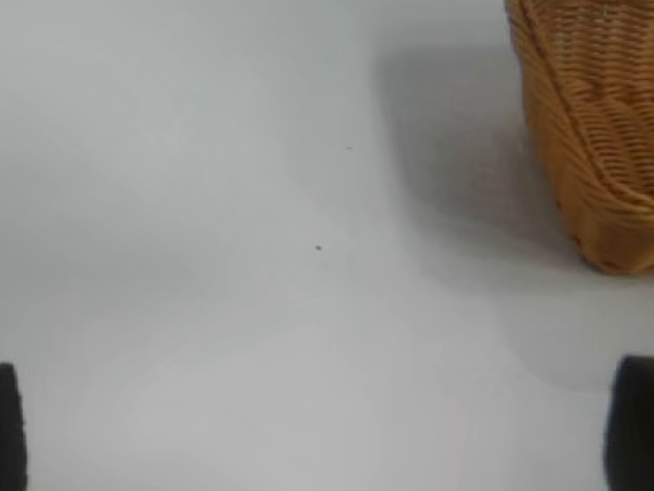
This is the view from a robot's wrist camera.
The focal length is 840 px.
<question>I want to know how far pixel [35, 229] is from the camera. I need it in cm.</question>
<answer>46 centimeters</answer>
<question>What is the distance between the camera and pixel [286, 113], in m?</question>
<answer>0.53 meters</answer>
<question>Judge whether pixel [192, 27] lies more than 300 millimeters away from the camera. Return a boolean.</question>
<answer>true</answer>
